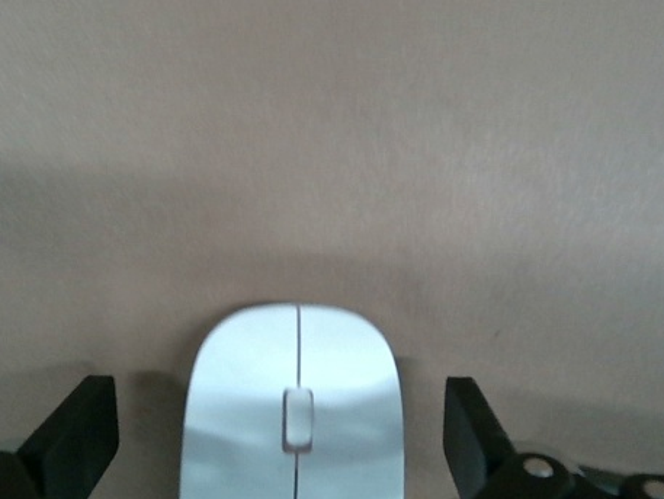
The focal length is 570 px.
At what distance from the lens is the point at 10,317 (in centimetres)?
14.7

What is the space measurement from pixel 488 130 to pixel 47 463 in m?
0.135

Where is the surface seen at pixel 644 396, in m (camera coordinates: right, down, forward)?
(0.092, 0.043, 0.169)

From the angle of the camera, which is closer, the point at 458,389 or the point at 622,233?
the point at 458,389

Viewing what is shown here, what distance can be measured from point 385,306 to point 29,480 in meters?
0.095

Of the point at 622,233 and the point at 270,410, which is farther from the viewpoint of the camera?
the point at 622,233

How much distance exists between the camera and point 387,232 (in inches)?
6.21

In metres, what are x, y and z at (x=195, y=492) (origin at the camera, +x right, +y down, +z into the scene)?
(-0.032, 0.057, 0.134)

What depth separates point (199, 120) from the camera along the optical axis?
0.493ft

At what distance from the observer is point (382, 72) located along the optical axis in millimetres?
155

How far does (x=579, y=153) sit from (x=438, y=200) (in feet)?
0.145

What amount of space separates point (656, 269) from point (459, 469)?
0.088 m

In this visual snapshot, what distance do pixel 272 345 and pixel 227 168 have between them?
49mm

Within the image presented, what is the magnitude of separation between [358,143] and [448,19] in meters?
0.044

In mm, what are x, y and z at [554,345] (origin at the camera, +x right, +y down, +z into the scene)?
(64, 28, 165)

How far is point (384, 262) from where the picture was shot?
0.519 ft

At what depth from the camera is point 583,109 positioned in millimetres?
163

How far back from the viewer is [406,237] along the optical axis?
15.8 cm

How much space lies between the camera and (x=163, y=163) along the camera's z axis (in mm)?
150

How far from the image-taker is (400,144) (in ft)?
0.515
